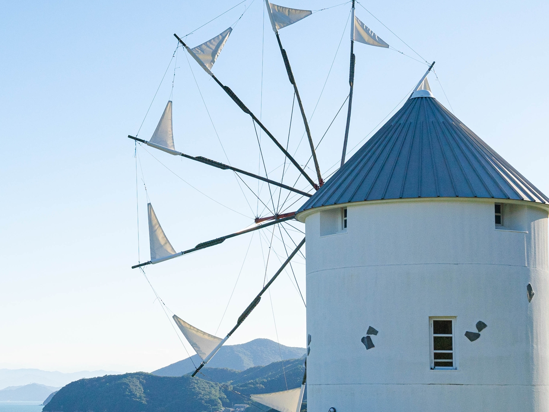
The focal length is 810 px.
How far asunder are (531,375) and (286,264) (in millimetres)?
9075

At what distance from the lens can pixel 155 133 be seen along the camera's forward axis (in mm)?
25868

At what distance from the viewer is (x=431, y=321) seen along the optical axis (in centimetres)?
1914

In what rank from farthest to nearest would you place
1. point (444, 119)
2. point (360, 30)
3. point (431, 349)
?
point (360, 30) > point (444, 119) > point (431, 349)

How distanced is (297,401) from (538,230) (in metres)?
9.94

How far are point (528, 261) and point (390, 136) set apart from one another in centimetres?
495

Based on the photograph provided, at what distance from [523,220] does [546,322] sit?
2647 mm

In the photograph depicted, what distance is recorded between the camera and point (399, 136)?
2205 centimetres

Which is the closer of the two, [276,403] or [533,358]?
[533,358]

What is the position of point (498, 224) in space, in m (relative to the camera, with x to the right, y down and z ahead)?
(5.48, 0.47, 20.22)

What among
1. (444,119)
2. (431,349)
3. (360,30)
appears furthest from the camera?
(360,30)

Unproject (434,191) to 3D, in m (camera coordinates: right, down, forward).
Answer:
(3.79, -0.33, 19.53)

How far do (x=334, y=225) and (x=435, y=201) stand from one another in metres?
2.74

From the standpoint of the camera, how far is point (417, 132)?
72.0ft

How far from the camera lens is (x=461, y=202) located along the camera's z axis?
19.6m

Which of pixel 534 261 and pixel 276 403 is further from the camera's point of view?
pixel 276 403

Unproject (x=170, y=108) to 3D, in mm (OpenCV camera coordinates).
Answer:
(-3310, -3085, 25773)

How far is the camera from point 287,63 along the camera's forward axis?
87.9 feet

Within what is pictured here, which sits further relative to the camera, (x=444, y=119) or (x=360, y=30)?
(x=360, y=30)

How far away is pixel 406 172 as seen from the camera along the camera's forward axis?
66.7 feet

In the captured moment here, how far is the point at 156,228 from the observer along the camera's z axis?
26278 millimetres

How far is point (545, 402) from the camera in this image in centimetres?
1983

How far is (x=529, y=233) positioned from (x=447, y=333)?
338 cm
